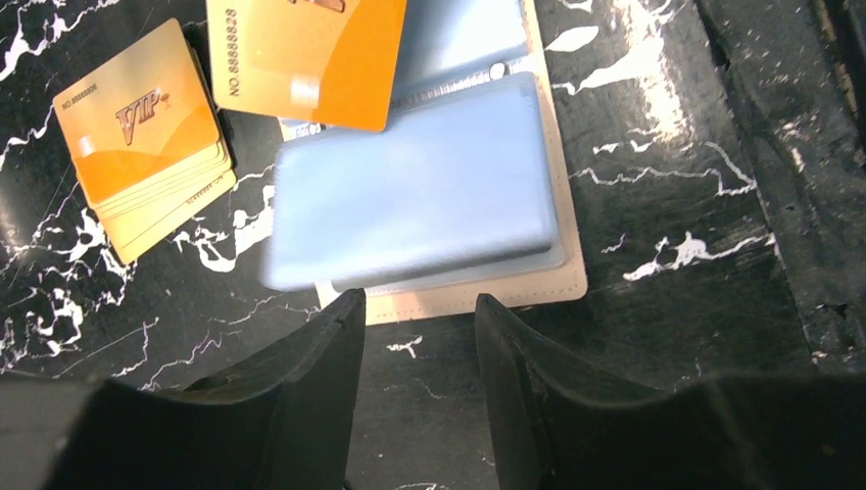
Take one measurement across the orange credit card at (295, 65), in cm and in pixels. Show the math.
Real size ≈ 5.3 cm
Opposite edges: (211, 65), (395, 65)
Size in pixels = 395 − 211 = 184 px
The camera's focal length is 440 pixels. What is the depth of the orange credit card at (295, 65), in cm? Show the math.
Distance = focal length × real size / size in pixels = 440 × 5.3 / 184 = 12.7 cm
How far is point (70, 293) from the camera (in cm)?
23.7
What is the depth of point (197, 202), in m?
0.20
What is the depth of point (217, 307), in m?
0.21
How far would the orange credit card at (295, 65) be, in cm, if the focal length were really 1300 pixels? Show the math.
Distance = focal length × real size / size in pixels = 1300 × 5.3 / 184 = 37.4 cm
